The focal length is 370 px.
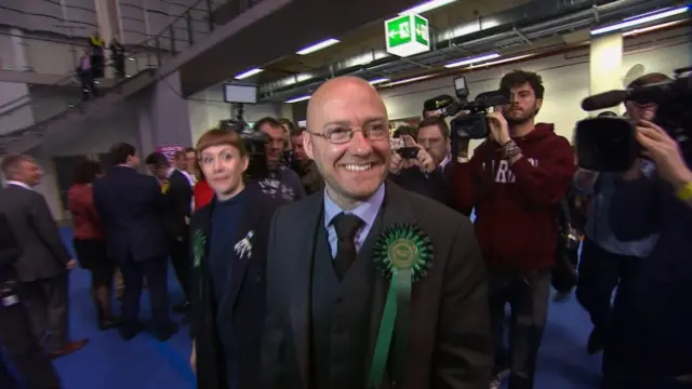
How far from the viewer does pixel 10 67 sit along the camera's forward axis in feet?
29.4

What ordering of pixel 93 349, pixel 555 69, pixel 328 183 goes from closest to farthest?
pixel 328 183, pixel 93 349, pixel 555 69

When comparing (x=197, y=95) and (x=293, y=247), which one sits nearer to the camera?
(x=293, y=247)

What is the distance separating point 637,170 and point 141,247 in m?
3.31

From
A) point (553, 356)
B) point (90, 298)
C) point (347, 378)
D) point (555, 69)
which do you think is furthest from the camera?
point (555, 69)

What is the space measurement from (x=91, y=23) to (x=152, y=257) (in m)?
10.5

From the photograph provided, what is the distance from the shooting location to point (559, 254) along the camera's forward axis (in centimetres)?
228

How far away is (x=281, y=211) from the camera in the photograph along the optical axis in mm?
1069

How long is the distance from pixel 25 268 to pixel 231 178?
227cm

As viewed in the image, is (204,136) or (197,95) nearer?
(204,136)

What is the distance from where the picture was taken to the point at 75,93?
1013cm

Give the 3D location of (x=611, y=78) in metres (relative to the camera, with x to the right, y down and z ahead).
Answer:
(4.92, -2.15, 6.89)

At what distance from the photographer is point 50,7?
31.9 feet

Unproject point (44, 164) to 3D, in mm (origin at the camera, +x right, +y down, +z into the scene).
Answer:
(-7929, -783, 9797)

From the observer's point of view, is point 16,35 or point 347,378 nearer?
point 347,378

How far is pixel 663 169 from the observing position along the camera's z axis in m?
0.88

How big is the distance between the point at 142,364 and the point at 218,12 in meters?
9.64

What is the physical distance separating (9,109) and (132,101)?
9.00 feet

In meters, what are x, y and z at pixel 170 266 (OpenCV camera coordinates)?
(-2.64, 1.08, 5.59)

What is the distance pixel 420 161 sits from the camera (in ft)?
6.31

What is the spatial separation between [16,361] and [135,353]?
108cm

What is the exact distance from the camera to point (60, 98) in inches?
392

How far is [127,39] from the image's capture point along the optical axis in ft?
34.3
